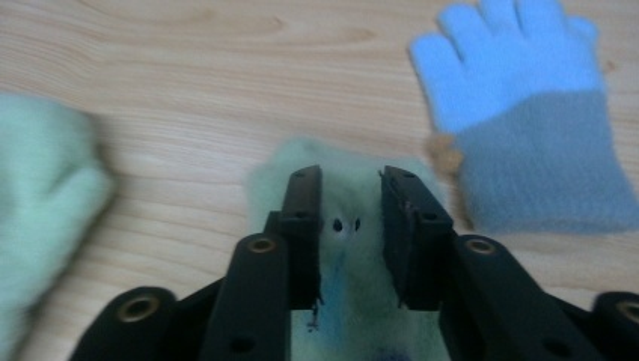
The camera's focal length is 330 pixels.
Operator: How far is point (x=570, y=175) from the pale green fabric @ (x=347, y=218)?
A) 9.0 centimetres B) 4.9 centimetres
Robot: A
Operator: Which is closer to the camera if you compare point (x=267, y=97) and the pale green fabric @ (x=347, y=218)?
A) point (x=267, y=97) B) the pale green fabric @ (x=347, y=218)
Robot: B
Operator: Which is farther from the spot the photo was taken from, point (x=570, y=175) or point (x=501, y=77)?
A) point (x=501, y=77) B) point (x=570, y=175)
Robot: A
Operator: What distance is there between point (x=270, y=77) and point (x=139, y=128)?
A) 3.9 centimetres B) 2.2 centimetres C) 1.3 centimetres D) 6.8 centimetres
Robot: D
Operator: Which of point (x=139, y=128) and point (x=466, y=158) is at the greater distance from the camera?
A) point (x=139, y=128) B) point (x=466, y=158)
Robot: A
